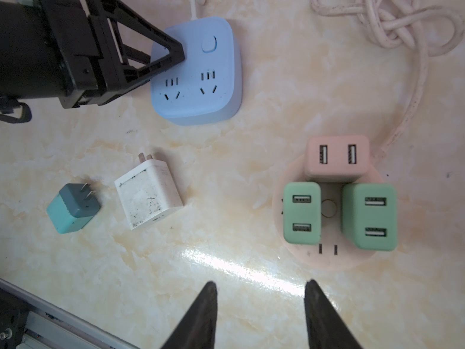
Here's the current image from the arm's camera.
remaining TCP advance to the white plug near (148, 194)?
roughly 4.7 inches
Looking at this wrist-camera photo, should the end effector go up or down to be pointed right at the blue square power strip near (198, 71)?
up
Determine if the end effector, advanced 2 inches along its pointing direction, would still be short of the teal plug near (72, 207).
yes
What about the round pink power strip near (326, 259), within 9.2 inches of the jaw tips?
yes
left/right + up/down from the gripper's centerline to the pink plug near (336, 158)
right: 2.0 inches and up: 1.6 inches
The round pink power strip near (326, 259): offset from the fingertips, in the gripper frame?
right: 2.3 inches, down: 1.9 inches and forward: 2.6 inches
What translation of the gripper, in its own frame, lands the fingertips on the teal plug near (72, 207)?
left: 8.8 inches, down: 1.9 inches and forward: 5.3 inches
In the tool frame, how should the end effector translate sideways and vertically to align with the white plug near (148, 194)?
left: 4.7 inches and down: 0.8 inches
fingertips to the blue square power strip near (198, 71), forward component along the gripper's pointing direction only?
roughly 6.6 inches
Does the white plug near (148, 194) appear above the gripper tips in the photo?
yes
